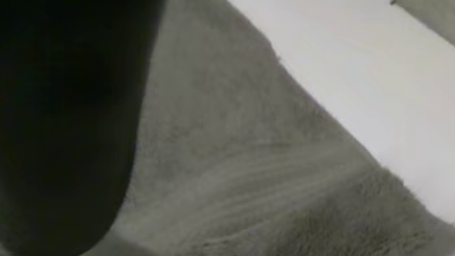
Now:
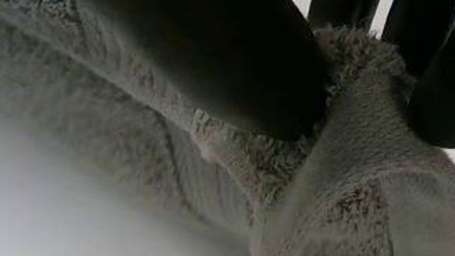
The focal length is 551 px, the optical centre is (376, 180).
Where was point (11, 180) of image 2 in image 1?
out of view
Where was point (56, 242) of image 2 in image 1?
out of view
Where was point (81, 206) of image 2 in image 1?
out of view
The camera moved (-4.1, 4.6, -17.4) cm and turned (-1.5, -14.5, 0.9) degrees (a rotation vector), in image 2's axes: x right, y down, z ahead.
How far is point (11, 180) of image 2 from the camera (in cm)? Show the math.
In image 1: out of view, so can't triangulate
Depth by eye ≈ 29.9 cm
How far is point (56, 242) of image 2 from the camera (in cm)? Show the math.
In image 1: out of view, so can't triangulate
Depth by eye ≈ 28.5 cm
